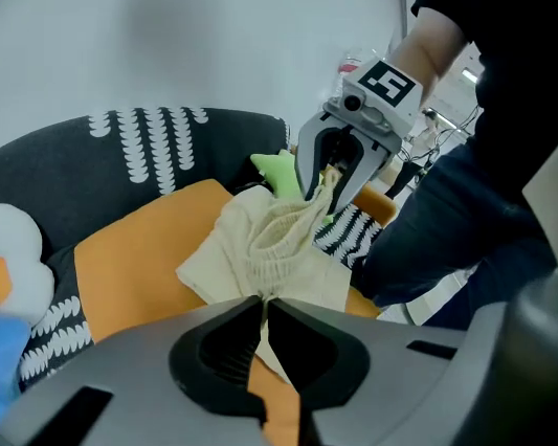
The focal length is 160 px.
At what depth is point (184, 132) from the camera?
33.7 cm

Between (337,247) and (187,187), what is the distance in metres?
0.490

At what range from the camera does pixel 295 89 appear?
25.09 inches

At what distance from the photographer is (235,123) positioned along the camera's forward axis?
46.0 centimetres

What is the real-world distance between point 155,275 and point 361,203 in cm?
79.6

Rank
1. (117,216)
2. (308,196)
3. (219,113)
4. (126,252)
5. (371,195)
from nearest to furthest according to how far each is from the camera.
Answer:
1. (308,196)
2. (126,252)
3. (117,216)
4. (219,113)
5. (371,195)

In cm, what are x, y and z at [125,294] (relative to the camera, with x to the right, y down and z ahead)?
(-24.0, 11.8, 17.2)

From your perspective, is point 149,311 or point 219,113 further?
point 219,113

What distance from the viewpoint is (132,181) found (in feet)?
0.914

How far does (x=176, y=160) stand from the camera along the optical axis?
351mm

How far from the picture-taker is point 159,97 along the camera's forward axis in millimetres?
277

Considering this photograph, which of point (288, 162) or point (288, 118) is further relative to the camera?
point (288, 118)

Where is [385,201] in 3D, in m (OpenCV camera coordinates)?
(0.486, -0.094, 0.652)

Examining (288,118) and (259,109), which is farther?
(288,118)

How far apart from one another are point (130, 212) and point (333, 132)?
1.534 feet

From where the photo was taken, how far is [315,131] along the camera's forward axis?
0.163 m

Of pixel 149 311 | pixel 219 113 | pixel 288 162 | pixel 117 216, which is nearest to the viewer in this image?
pixel 149 311

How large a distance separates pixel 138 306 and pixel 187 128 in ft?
1.382

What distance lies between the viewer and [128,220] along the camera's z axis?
0.802 feet

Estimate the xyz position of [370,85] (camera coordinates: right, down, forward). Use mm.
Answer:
(109, -155, 134)

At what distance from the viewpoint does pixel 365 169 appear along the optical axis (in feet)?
0.515

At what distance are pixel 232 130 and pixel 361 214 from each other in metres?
0.643

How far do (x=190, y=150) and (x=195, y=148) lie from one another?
0.018m
